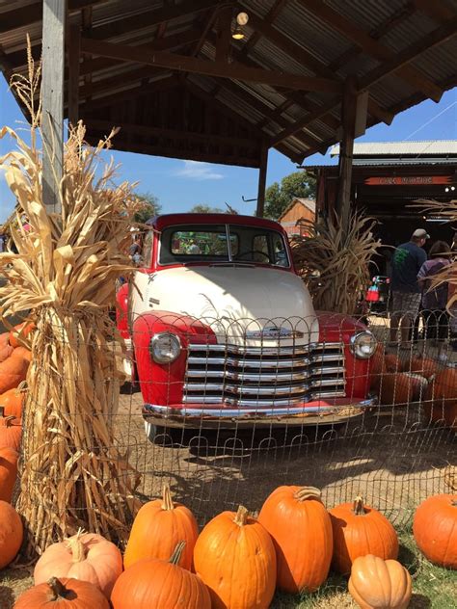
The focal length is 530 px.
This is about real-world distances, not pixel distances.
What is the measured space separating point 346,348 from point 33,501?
2.67 m

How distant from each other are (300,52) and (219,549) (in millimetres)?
8222

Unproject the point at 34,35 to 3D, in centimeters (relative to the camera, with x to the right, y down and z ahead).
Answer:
(-283, -392, 771)

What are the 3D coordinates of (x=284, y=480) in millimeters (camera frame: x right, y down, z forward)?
(419, 1308, 3936)

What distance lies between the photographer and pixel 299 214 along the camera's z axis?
131 ft

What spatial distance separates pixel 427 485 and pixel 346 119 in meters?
6.02

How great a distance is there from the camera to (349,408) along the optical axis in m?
4.09

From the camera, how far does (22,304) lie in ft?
8.70

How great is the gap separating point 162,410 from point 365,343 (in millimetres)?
1795

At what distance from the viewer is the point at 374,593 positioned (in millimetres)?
2410

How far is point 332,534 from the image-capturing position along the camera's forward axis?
108 inches

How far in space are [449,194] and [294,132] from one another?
717 cm

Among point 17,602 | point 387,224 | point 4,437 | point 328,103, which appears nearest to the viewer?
point 17,602

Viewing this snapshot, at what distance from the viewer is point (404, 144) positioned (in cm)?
2108

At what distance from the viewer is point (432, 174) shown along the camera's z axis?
15.3 m

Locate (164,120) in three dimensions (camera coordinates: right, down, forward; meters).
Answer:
(-1.53, -4.40, 12.67)

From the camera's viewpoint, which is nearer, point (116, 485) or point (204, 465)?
point (116, 485)

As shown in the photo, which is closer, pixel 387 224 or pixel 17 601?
pixel 17 601

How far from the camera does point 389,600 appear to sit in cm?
240

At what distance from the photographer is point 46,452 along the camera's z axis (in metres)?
2.71

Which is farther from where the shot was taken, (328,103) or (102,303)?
(328,103)

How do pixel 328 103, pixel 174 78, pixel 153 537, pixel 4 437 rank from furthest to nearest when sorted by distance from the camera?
pixel 174 78 > pixel 328 103 > pixel 4 437 > pixel 153 537

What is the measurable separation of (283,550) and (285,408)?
1.38 m
